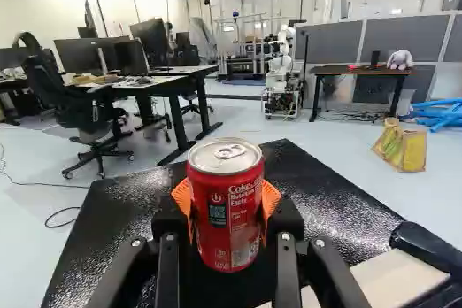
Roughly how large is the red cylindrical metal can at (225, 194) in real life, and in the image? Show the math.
Physical span ≈ 11.4 cm
Edge pixels: (225, 138), (225, 271)
Span in the image = 271 − 138 = 133 px
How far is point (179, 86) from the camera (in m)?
1.926
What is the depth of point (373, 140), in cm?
226.8
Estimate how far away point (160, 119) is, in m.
3.384
